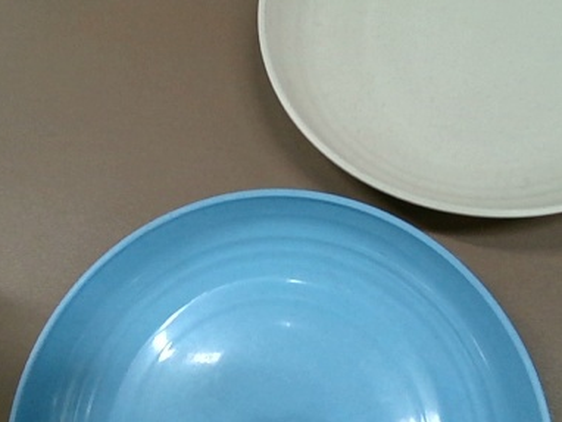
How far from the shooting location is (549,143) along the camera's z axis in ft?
0.792

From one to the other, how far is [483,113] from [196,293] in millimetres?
146

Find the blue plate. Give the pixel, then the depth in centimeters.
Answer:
(96, 347), 22.8 centimeters

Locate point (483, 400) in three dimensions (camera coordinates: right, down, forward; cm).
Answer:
(7.4, 7.0, 20.4)

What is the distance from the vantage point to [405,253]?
0.716 ft

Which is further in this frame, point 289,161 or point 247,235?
point 289,161

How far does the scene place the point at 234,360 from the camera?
229 mm

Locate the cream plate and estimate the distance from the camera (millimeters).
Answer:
[493,38], 264 millimeters

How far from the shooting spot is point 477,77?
10.17 inches

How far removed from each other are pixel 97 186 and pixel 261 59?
10.0 cm

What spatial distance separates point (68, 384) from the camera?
222 mm

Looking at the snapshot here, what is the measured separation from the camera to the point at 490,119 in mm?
250

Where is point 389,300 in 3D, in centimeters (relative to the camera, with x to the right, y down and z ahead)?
(4.3, 3.6, 22.4)

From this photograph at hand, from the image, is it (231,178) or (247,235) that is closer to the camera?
(247,235)

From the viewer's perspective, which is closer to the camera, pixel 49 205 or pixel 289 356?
pixel 289 356

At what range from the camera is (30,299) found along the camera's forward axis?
0.258 meters

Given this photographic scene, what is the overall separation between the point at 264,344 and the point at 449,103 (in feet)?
0.435

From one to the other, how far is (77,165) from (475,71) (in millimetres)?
191

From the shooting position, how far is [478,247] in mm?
236
